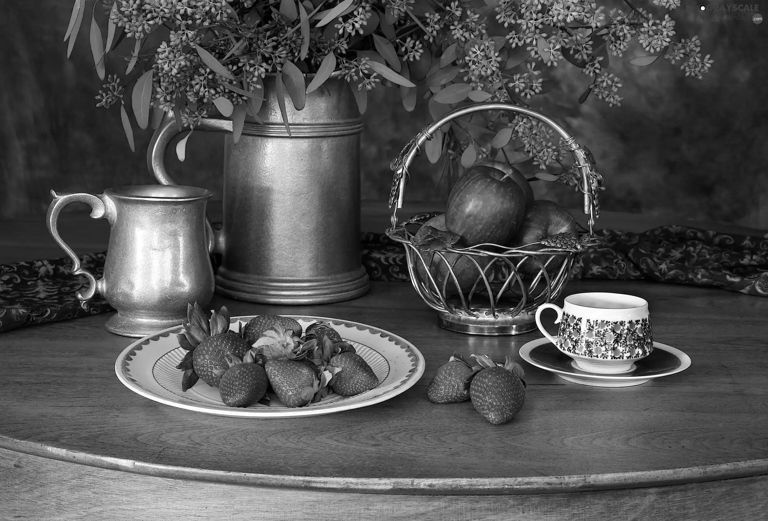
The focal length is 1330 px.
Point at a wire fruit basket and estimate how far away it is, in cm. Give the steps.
Pixel: (489, 266)
Edges: (439, 324), (570, 135)
Apparent size = √((570 − 439)² + (324 − 135)²) = 230 px
Physical size ≈ 18.7 cm
Distance from the camera = focal length × physical size / apparent size = 1330 × 18.7 / 230 = 108.1 cm
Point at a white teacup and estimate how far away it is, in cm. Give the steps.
Pixel: (602, 330)
Edges: (536, 319), (651, 338)
Apparent size = √((651 − 536)² + (338 − 319)²) = 117 px
Physical size ≈ 8.2 cm
Distance from the camera = focal length × physical size / apparent size = 1330 × 8.2 / 117 = 93.2 cm
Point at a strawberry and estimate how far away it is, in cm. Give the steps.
Pixel: (207, 345)
Edges: (186, 390), (222, 306)
Apparent size = √((222 − 186)² + (390 − 306)²) = 91 px
Physical size ≈ 6.2 cm
Distance from the camera = focal length × physical size / apparent size = 1330 × 6.2 / 91 = 90.6 cm
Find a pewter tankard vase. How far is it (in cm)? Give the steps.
Pixel: (288, 198)
Edges: (272, 74), (295, 302)
Apparent size = √((295 − 272)² + (302 − 74)²) = 229 px
Physical size ≈ 20.0 cm
Distance from the camera = focal length × physical size / apparent size = 1330 × 20.0 / 229 = 116.2 cm
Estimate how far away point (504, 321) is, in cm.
108.0
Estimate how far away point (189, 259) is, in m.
1.059
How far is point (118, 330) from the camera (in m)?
1.063
